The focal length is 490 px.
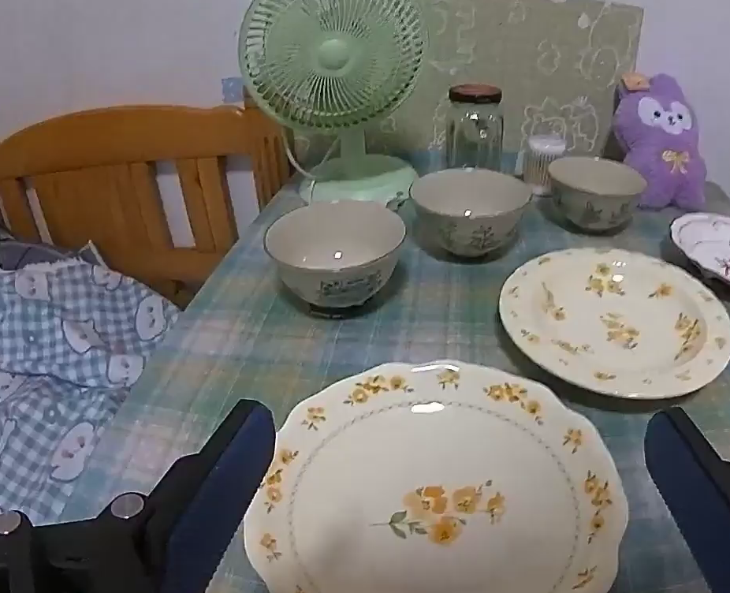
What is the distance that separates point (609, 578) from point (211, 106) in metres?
0.852

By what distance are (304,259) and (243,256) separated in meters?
0.127

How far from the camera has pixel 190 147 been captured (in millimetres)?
803

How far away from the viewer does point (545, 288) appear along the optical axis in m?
0.416

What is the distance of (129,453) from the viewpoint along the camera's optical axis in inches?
12.80

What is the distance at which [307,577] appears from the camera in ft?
0.752

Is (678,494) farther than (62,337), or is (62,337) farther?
(62,337)

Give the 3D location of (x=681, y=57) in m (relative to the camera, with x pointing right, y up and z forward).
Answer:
(0.483, 0.379, 0.573)

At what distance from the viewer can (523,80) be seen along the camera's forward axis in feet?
2.178

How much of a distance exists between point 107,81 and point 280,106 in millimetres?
523

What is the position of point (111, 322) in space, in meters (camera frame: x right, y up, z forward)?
(-0.496, -0.056, 0.850)

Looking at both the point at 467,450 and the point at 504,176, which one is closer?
the point at 467,450

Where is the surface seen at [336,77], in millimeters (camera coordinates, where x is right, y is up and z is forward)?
(-38, 234, 488)

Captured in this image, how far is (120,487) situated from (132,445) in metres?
0.039

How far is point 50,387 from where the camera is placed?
25.32 inches

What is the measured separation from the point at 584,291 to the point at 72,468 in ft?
2.051

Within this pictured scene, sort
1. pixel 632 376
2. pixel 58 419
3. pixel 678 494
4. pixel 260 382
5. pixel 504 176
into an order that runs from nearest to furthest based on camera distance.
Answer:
pixel 678 494
pixel 632 376
pixel 260 382
pixel 504 176
pixel 58 419

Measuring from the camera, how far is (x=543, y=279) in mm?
418

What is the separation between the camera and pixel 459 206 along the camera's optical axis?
20.95 inches

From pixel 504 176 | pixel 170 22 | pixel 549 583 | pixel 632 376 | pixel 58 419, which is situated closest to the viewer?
pixel 549 583

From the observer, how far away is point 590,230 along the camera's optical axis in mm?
536

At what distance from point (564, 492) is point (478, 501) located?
52 millimetres

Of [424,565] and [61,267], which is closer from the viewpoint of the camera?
[424,565]
